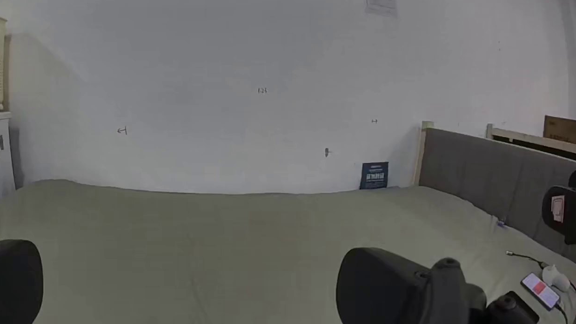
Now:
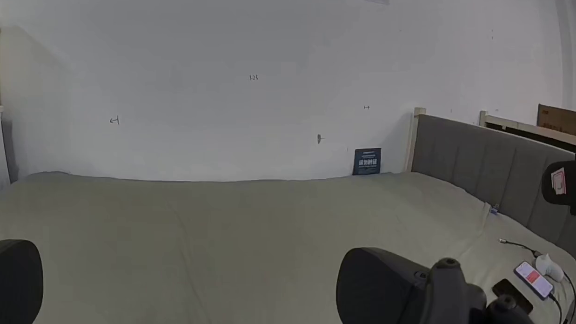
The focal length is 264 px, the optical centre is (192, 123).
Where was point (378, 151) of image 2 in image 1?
[385, 165]
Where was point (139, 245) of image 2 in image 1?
[144, 254]
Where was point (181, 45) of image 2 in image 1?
[190, 57]
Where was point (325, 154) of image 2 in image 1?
[333, 168]
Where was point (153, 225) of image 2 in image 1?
[159, 235]
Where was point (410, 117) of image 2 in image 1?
[417, 131]
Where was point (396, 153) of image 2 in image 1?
[403, 167]
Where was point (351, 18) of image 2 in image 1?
[359, 31]
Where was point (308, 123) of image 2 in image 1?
[316, 136]
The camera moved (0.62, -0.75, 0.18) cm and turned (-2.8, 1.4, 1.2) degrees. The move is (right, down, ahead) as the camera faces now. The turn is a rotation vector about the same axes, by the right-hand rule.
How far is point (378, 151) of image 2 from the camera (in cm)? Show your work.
Same point in image 1: (385, 165)
Lens distortion: too large to triangulate
Depth by eye ≈ 117.8 cm
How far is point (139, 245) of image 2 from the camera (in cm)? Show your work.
Same point in image 1: (144, 254)
Lens distortion: too large to triangulate
Depth by eye ≈ 66.0 cm
